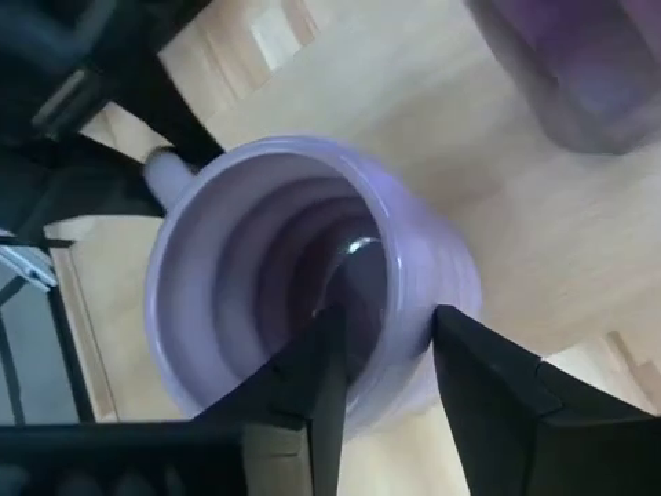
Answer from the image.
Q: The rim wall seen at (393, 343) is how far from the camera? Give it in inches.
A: Approx. 4in
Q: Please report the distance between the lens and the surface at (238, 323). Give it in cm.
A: Approx. 14cm
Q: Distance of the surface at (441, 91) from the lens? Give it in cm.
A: Approx. 20cm
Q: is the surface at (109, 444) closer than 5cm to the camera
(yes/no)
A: Yes
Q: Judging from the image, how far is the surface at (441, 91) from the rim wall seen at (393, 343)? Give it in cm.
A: Approx. 15cm
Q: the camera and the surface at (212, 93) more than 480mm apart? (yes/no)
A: No
